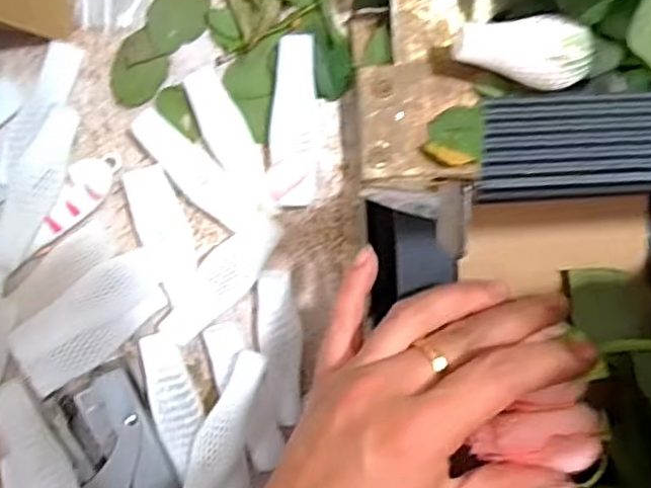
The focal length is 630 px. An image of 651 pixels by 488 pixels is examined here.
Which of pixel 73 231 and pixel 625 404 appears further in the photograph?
pixel 73 231

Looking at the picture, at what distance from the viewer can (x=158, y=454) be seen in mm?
346

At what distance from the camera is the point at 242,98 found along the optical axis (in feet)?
1.14

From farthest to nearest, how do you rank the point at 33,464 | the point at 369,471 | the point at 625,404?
the point at 33,464, the point at 625,404, the point at 369,471

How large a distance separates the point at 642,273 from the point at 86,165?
27.2cm

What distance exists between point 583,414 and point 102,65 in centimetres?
29.9

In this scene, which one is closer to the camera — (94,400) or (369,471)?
(369,471)

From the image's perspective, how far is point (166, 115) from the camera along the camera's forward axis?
0.34 metres

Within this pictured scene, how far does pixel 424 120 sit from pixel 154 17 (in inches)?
6.32

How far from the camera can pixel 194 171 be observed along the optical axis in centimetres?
34.3

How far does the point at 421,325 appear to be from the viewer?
9.69 inches

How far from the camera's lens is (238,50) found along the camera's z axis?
34.8cm

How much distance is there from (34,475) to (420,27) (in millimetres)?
318

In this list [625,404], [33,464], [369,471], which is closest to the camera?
[369,471]

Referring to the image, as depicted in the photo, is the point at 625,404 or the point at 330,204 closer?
the point at 625,404

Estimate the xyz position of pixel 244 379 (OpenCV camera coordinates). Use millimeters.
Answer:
(-44, 72, 338)

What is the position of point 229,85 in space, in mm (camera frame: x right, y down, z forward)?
(-54, -89, 351)

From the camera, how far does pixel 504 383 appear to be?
0.22m

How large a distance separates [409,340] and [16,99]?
0.802 feet

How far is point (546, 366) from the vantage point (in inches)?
8.85

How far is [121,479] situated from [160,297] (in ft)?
0.33

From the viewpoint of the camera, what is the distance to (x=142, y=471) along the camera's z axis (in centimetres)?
34.4

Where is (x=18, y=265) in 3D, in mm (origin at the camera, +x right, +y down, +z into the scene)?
(-164, 12, 326)
